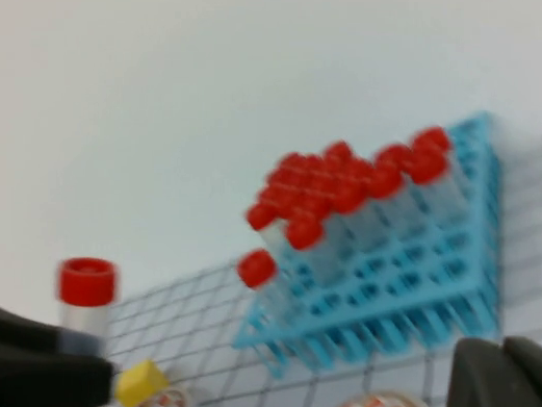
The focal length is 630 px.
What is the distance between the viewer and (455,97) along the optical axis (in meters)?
0.566

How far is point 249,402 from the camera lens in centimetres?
47.3

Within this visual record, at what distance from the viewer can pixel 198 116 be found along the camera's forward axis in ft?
2.107

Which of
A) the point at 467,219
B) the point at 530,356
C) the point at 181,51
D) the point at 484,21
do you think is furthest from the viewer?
the point at 181,51

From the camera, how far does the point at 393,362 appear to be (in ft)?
1.398

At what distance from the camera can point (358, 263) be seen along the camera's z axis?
0.459 metres

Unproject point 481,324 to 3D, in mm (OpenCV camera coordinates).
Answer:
(130, 75, 400)

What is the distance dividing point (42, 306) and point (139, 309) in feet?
0.672

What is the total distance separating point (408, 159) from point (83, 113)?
391mm

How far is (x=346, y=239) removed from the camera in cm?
46.7

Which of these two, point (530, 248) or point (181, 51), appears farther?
point (181, 51)

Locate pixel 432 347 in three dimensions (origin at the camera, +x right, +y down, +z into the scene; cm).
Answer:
(10.6, 9.5, 42.0)

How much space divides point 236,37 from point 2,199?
390 millimetres

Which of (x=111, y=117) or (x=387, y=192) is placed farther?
(x=111, y=117)

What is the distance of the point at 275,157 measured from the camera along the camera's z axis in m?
0.644

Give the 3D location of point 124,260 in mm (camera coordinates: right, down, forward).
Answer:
(-183, 72, 775)

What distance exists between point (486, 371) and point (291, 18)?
50.6 centimetres

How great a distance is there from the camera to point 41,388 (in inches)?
11.19

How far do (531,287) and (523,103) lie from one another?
20.0 cm

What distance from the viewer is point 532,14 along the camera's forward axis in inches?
20.41

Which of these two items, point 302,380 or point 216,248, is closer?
point 302,380

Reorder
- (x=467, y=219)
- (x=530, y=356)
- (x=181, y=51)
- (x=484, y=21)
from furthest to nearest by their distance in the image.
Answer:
(x=181, y=51) → (x=484, y=21) → (x=467, y=219) → (x=530, y=356)

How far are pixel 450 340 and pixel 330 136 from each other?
26.1 centimetres
